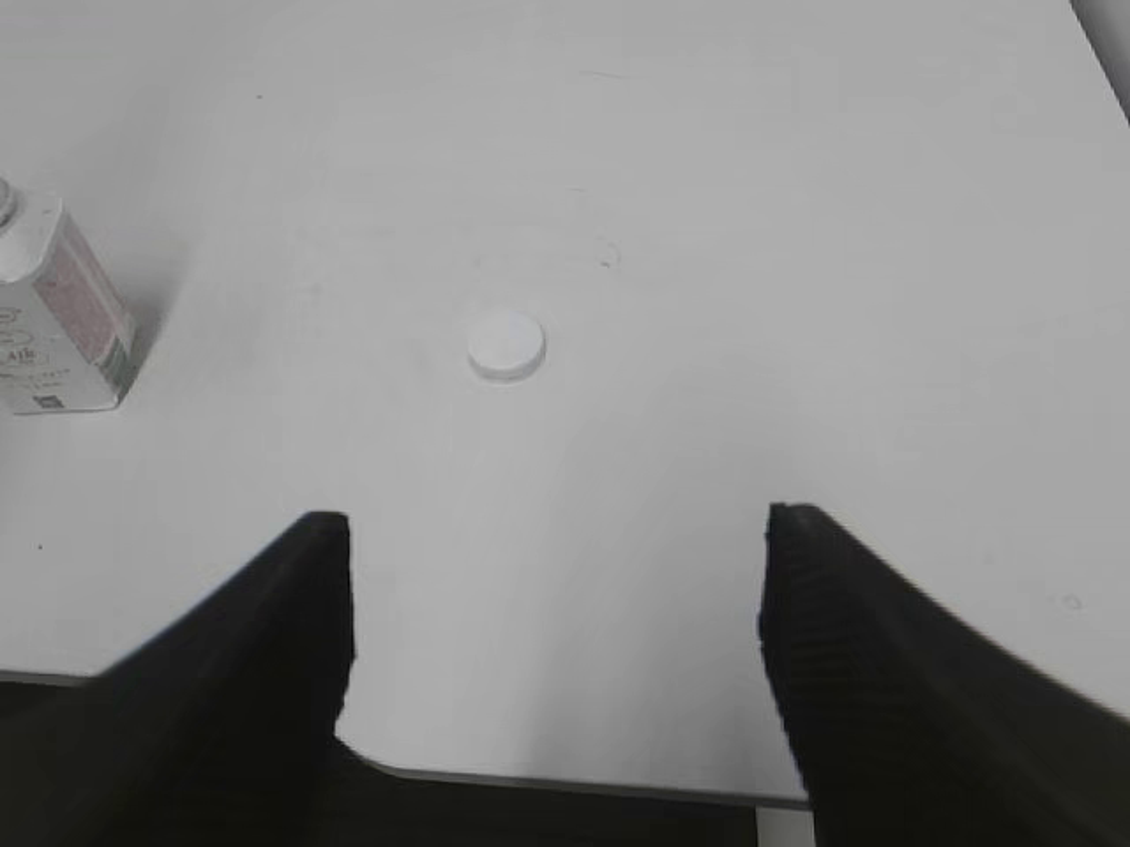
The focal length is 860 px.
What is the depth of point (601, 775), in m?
0.320
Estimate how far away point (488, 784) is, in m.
0.323
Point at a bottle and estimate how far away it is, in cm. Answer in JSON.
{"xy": [53, 311], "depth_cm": 36.2}
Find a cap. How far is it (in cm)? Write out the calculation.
Position in the image: (505, 344)
Endpoints: (468, 345), (544, 345)
Size in pixels = 544 - 468 = 76 px
Actual size ≈ 3.8 cm
Distance = focal length · actual size / size in pixels = 860 · 3.8 / 76 = 43.0 cm
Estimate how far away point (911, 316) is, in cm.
44.8
